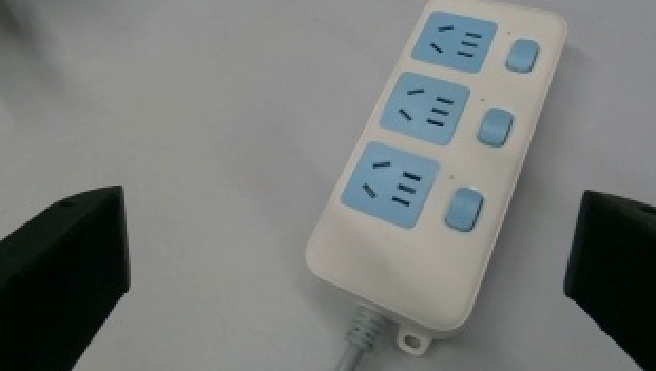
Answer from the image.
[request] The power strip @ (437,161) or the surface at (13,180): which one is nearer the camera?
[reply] The power strip @ (437,161)
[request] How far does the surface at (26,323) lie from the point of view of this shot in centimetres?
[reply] Approx. 6 cm
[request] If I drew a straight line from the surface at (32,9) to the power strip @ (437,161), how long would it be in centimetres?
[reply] Approx. 35 cm
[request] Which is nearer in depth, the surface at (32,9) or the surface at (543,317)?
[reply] The surface at (543,317)
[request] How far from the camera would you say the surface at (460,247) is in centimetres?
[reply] Approx. 19 cm
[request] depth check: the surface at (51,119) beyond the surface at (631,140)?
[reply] Yes
